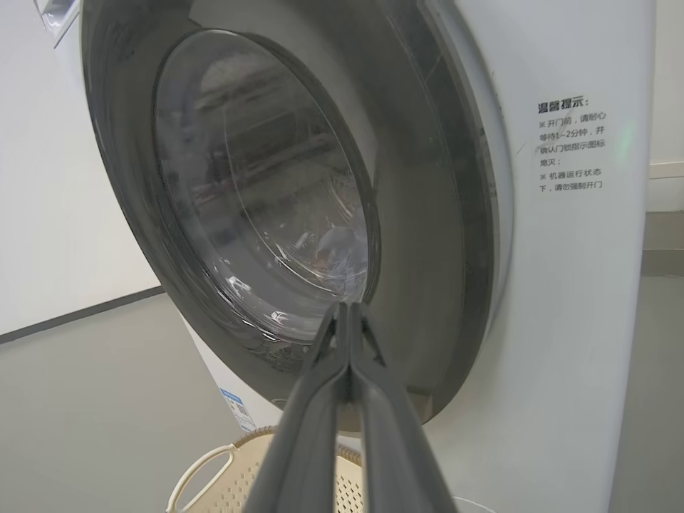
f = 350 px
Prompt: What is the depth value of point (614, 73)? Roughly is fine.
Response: Roughly 14 cm.

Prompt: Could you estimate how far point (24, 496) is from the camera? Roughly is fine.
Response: The camera is 64 cm from point (24, 496).

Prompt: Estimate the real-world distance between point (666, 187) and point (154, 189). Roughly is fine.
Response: It's about 105 cm.

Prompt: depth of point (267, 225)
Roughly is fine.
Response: It's about 45 cm away.

